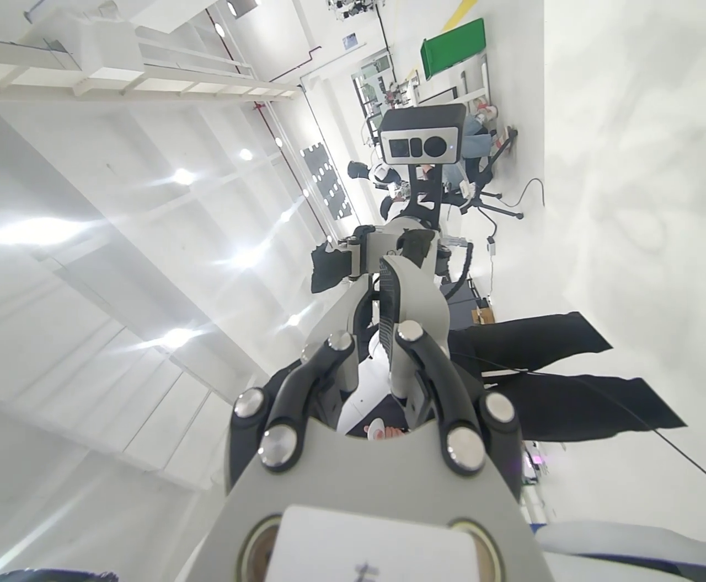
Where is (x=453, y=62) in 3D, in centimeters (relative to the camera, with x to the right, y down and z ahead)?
(64.1, -171.1, 200.2)

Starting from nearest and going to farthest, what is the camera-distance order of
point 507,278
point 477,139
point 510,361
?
point 510,361 < point 477,139 < point 507,278

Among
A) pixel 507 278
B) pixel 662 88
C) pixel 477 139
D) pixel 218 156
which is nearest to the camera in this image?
pixel 662 88

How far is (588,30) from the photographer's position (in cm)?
23.3

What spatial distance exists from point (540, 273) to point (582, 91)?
2271mm

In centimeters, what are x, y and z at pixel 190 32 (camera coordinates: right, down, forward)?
(-367.4, -479.3, 489.1)

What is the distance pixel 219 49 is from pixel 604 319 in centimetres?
815.6

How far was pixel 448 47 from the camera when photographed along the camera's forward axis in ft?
6.334

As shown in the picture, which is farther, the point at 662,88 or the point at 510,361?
the point at 510,361

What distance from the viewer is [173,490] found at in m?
3.753

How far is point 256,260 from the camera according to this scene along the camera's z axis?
534.3 centimetres

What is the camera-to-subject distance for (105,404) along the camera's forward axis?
349.4 cm

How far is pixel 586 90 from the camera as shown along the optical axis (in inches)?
10.13

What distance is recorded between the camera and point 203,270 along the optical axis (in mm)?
4555

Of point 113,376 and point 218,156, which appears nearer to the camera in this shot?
point 113,376

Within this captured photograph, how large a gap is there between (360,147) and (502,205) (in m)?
4.693

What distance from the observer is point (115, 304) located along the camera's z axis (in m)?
3.768

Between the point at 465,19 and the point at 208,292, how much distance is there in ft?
17.254

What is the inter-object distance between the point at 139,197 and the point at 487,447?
569.2 centimetres

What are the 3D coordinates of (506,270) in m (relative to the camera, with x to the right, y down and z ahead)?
(1.689, -0.027, 3.140)

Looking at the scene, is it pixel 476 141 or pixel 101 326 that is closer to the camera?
pixel 476 141

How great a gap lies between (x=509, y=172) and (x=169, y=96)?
6126 millimetres

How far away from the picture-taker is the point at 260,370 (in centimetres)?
519.8
